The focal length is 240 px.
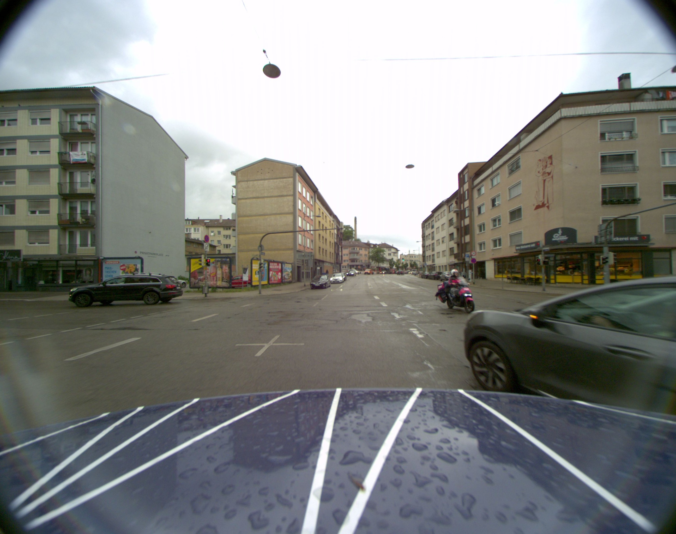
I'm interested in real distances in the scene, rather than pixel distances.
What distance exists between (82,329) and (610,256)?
33985 mm

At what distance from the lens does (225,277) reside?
833 inches

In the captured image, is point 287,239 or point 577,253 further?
point 287,239

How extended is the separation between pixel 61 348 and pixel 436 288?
32796 millimetres

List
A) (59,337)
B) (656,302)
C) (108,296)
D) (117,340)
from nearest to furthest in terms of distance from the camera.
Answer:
(117,340)
(59,337)
(108,296)
(656,302)

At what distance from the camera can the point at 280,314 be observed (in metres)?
10.1

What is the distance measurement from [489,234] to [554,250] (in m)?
13.3

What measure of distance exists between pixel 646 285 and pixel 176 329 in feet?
110

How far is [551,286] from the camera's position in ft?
73.6

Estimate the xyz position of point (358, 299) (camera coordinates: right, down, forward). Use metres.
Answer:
(1.59, 2.56, 20.08)

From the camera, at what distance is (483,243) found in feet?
114

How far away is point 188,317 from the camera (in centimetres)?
982

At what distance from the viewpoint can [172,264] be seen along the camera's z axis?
3026cm

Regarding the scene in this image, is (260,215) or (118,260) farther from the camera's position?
(260,215)

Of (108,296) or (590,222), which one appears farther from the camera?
(590,222)

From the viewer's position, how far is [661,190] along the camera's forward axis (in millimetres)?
20079

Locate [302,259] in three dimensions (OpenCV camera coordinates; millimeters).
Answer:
(-5104, -1430, 33033)

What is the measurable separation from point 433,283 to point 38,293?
4829 centimetres

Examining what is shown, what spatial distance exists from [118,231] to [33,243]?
6697 mm

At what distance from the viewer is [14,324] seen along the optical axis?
345 inches

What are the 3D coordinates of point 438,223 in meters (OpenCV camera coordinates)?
(23.48, -10.99, 56.42)

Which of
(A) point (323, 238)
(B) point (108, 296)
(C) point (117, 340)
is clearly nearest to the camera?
(C) point (117, 340)

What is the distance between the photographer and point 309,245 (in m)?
42.3
